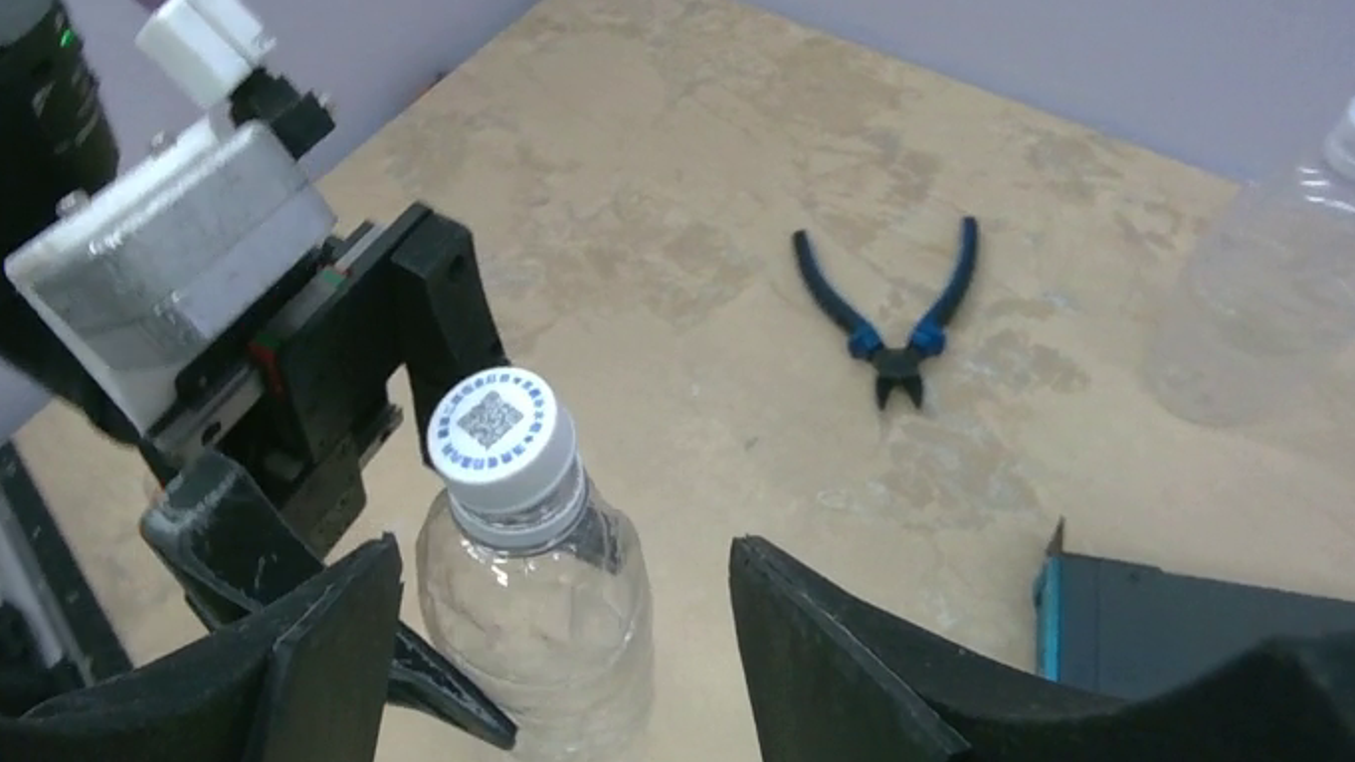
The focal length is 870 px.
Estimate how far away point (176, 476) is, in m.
0.194
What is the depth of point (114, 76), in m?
0.654
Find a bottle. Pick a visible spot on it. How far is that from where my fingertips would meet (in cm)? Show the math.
Where the fingertips would meet: at (564, 558), depth ≈ 14.6 cm
Bottle: at (530, 558), depth ≈ 19.1 cm
Ahead = object depth - fingertip depth = 19.1 - 14.6 = 4.5 cm
Right of the fingertips ≈ -0.8 cm
Down from the fingertips ≈ 1.1 cm
Straight-line distance = sqrt(ahead^2 + right^2 + down^2) = sqrt(4.5^2 + (-0.8)^2 + 1.1^2) = 4.7 cm
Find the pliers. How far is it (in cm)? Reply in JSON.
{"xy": [894, 363], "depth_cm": 51.6}
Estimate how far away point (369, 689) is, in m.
0.114
